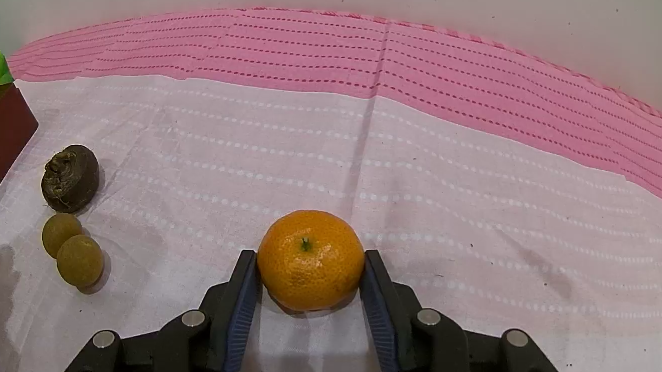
Tell which is farther away: the dark brown wrinkled fruit @ (71, 172) or the small round fruit @ (79, 258). Reply in plain English.
Of the dark brown wrinkled fruit @ (71, 172) and the small round fruit @ (79, 258), the more remote from the camera is the dark brown wrinkled fruit.
The orange @ (310, 258) width? Report lengths in inches. Reply in plain English.
Edge to edge, the orange @ (310, 258) spans 1.5 in.
Looking at this photo, what's the depth of the orange @ (310, 258)? Report lengths in inches. Reply in plain English.
The orange @ (310, 258) appears at a camera distance of 4.0 in.
